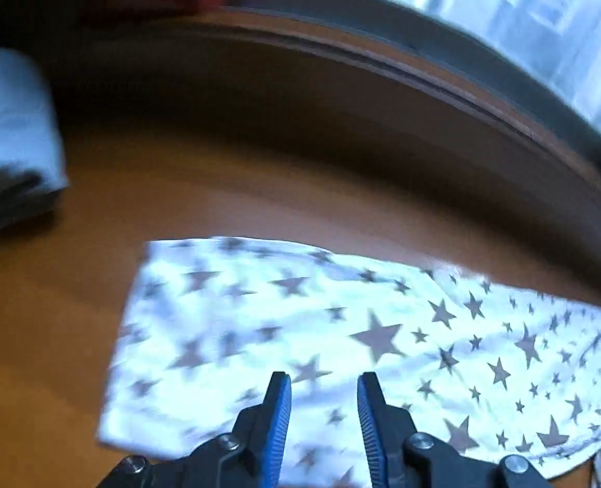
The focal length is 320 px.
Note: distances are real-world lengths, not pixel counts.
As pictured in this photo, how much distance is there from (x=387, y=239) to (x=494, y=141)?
13.7cm

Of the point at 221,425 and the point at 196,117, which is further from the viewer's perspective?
the point at 196,117

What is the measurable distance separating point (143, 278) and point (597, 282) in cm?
51.5

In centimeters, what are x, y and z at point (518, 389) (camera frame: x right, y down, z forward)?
(16.1, 10.2, 17.7)

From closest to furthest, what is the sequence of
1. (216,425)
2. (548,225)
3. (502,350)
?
1. (216,425)
2. (502,350)
3. (548,225)

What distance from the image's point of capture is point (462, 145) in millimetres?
247

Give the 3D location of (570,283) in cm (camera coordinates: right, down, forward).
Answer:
(31.1, 3.1, 27.0)

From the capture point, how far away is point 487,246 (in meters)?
0.27

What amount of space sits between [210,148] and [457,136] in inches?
8.48

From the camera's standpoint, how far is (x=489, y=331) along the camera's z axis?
202 mm

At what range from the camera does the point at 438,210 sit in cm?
28.6

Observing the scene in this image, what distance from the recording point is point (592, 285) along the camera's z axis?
286 millimetres

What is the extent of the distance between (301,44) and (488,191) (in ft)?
0.72

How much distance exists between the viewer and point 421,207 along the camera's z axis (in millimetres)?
282

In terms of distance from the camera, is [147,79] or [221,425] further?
[147,79]

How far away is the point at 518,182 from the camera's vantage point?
0.841 ft

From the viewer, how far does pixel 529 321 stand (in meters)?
0.22
